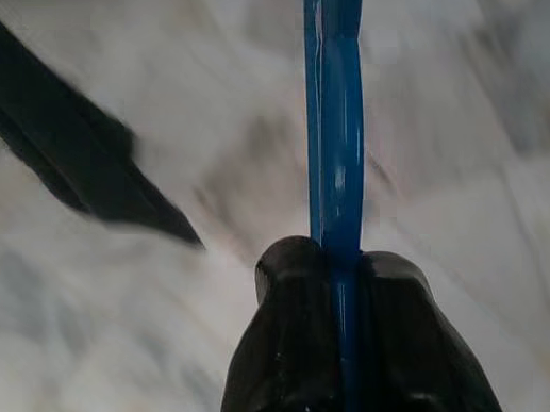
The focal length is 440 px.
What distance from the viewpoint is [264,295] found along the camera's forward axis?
81 mm

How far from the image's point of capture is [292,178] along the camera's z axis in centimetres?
82.2

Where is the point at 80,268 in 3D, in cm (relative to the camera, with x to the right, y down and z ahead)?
(-36.1, 11.7, 81.3)

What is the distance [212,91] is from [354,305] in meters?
0.905

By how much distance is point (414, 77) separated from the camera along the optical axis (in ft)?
2.918

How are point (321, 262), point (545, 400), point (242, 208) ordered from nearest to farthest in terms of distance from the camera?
point (321, 262), point (545, 400), point (242, 208)

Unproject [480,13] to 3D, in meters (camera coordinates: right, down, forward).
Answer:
(0.457, -0.430, 0.941)

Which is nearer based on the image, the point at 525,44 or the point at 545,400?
the point at 545,400

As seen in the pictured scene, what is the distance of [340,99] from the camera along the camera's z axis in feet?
0.280

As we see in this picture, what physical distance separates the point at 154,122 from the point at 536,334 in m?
0.806

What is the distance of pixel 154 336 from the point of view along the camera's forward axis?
73.4 centimetres

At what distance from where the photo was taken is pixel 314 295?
0.233 feet

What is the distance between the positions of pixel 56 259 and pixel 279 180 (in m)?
0.444

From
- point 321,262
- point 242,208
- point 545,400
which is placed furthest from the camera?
point 242,208

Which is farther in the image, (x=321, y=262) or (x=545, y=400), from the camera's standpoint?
(x=545, y=400)

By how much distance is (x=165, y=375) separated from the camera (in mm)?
698

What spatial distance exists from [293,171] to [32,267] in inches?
20.56

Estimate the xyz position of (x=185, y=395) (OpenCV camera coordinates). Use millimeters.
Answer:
(-140, 296, 672)

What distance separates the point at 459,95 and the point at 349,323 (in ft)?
2.930

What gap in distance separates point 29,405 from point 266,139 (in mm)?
631

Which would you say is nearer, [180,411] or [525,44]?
[180,411]

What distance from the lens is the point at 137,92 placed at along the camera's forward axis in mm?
961

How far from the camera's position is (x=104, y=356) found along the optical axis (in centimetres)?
74.0
